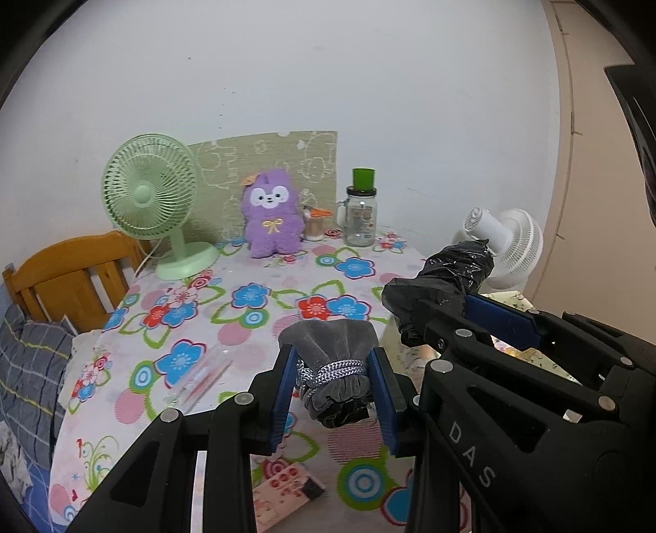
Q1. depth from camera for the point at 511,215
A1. 668 mm

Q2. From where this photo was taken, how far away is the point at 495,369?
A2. 63 mm

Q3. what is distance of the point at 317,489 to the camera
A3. 174 mm

